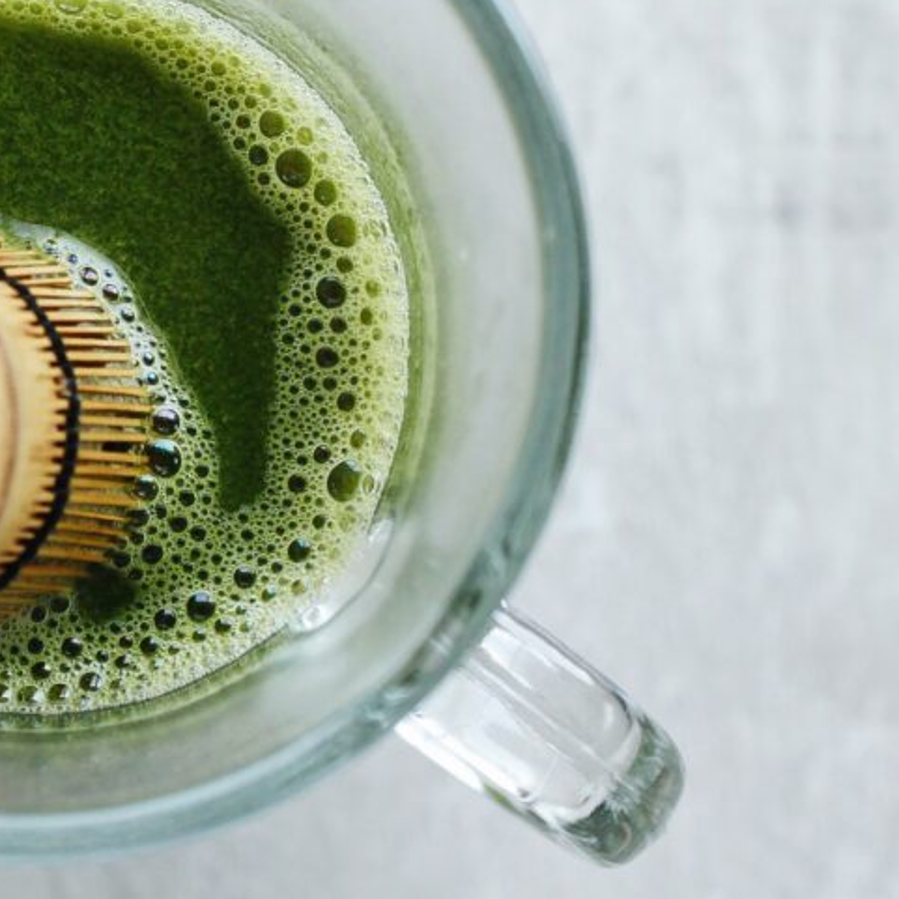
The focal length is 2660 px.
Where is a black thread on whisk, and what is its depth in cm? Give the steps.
Position in the image: (66, 442)
Edge pixels: (0, 591), (27, 285)
Size in pixels = √((27 - 0)² + (591 - 285)²) = 307 px
True size ≈ 2.7 cm
Depth = focal length × true size / size in pixels = 2660 × 2.7 / 307 = 23.4 cm
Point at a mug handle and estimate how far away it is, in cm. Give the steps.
Position in the image: (550, 742)
Edge pixels: (451, 673), (664, 823)
Size in pixels = √((664 - 451)² + (823 - 673)²) = 261 px
True size ≈ 2.4 cm
Depth = focal length × true size / size in pixels = 2660 × 2.4 / 261 = 24.5 cm
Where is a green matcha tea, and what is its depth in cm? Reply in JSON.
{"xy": [182, 288], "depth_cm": 25.4}
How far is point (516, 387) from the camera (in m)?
0.23
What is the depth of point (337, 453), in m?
0.25
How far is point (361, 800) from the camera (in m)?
0.29
